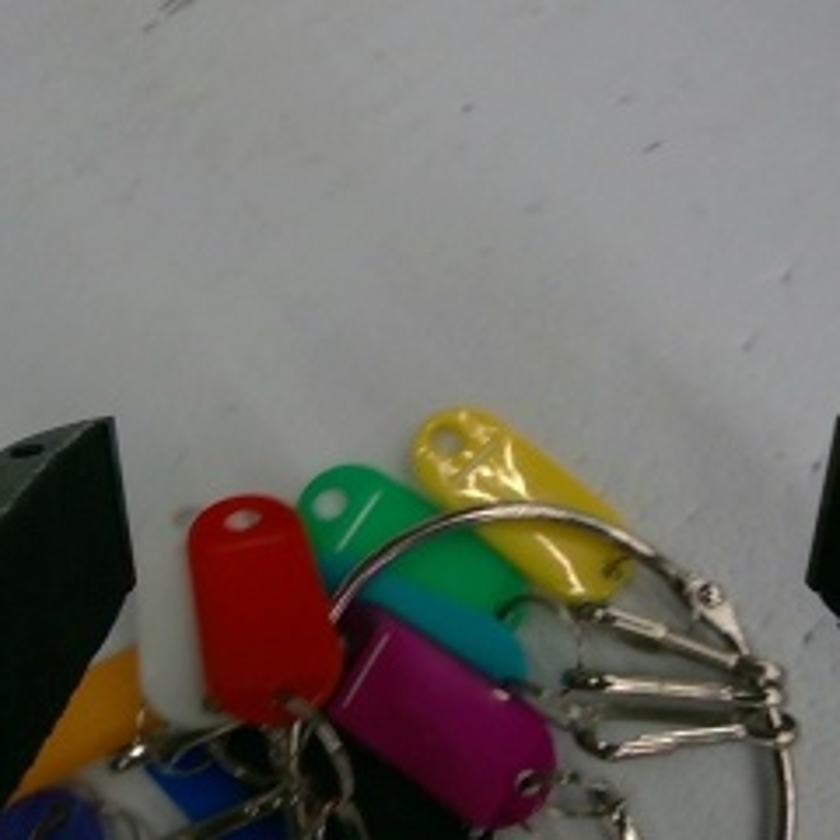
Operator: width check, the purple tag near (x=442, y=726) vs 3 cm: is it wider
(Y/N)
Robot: N
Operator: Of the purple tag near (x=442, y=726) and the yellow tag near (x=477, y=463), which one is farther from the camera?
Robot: yellow tag
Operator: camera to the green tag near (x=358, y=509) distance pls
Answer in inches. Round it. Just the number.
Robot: 6
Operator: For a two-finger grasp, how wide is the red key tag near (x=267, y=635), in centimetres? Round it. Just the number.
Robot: 2
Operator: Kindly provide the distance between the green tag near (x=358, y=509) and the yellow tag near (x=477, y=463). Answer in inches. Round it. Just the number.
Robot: 1
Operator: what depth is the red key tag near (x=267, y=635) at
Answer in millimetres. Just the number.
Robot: 122
